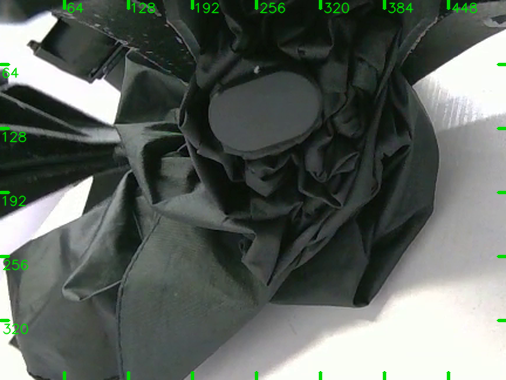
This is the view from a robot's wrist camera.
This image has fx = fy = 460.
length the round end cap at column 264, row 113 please 2.3 centimetres
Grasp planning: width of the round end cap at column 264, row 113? 1.5 centimetres
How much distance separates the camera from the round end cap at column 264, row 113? 9.3 centimetres
